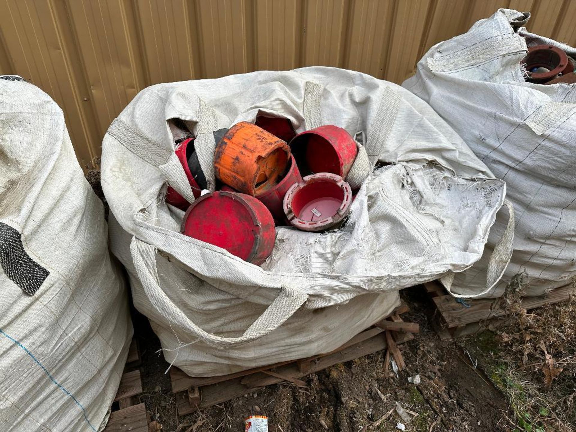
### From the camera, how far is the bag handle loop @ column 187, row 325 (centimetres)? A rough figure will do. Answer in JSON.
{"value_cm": 115}

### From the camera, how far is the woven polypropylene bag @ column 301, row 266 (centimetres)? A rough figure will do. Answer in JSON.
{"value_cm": 134}

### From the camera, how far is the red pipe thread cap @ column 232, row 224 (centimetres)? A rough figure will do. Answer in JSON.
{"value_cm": 132}

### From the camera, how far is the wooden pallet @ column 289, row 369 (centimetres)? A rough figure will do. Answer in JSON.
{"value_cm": 159}

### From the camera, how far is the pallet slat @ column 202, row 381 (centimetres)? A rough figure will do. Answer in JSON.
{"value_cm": 151}

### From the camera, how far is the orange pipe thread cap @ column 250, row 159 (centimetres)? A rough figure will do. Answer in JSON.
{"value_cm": 135}

